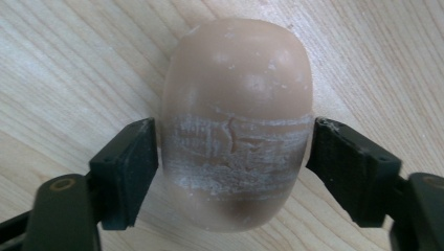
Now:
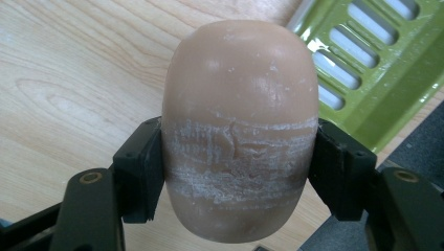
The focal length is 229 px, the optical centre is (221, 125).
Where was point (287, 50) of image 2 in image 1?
moved
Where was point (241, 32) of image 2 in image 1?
moved
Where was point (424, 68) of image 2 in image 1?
out of view
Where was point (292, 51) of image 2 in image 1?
moved
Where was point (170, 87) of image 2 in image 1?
moved
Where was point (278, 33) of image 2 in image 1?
moved
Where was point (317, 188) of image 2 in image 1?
on the gripper
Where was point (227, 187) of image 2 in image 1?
moved
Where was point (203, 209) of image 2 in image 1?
moved
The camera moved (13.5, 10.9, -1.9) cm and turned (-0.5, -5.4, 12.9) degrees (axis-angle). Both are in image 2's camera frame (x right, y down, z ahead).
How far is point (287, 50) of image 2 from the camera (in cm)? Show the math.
In image 1: it moved, so can't triangulate
Depth ≈ 6.9 cm
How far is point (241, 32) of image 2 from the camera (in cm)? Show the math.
In image 1: it moved, so can't triangulate
Depth ≈ 6.8 cm
